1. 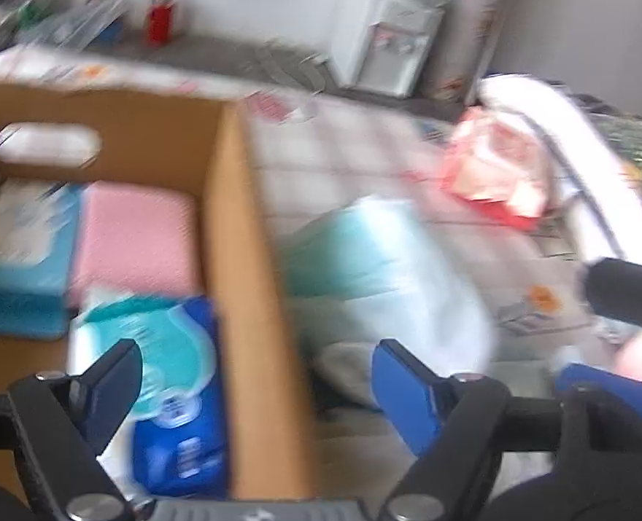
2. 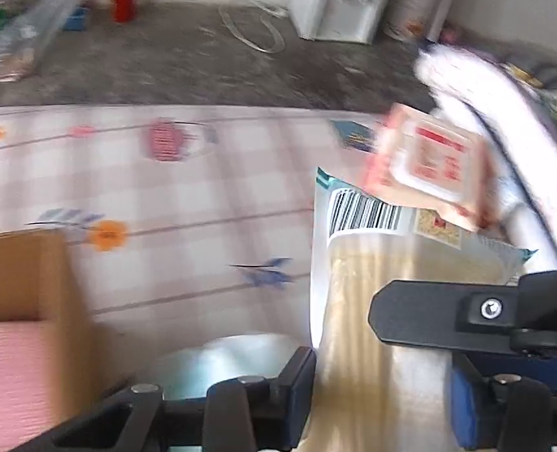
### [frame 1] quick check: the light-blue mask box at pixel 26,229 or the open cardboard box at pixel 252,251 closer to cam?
The open cardboard box

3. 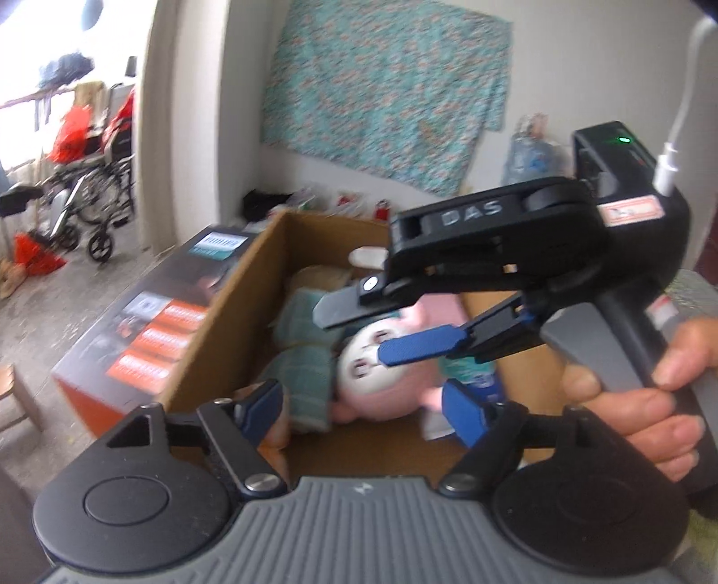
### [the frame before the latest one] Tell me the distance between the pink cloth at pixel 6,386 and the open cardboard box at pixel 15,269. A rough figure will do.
3 in

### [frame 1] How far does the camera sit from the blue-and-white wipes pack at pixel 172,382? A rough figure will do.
11 in

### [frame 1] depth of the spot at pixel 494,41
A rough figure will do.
79 in

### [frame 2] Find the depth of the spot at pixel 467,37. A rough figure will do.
77 in

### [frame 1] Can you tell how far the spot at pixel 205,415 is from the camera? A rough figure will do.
11 in

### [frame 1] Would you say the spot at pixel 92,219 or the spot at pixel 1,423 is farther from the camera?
The spot at pixel 92,219

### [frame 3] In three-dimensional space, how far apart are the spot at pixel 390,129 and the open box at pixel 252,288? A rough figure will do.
70 in

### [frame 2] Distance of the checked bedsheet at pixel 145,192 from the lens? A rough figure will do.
19 in

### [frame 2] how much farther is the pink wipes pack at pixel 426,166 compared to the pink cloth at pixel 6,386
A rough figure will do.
8 in

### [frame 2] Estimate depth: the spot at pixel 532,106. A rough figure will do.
21 in

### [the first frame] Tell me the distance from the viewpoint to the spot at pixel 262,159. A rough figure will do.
22 in

